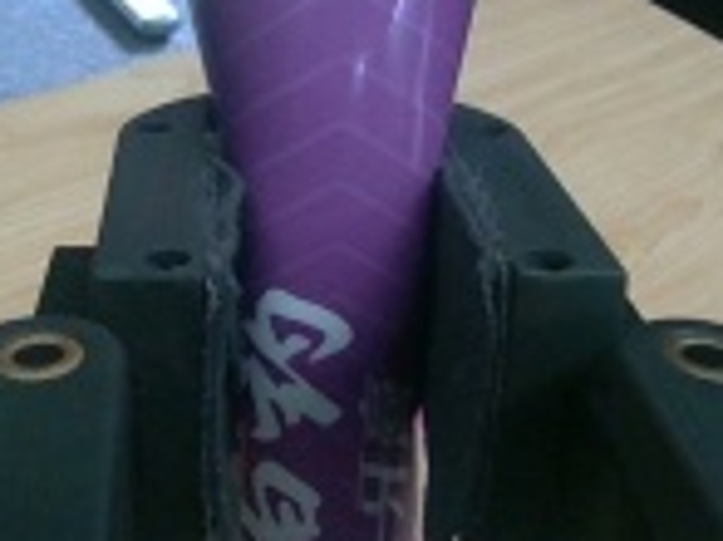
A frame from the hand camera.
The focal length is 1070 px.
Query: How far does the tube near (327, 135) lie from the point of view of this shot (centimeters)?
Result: Roughly 8.9 centimeters.
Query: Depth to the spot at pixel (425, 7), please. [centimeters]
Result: Roughly 8.7 centimeters.
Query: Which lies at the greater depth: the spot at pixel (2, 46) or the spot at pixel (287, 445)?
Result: The spot at pixel (2, 46).
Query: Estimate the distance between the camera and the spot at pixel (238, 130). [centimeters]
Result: Roughly 9.0 centimeters.
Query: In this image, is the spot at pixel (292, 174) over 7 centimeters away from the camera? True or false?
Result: True.
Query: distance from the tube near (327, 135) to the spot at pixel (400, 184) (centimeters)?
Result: Roughly 0.8 centimeters.
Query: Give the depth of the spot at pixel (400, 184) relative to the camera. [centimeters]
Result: Roughly 9.1 centimeters.
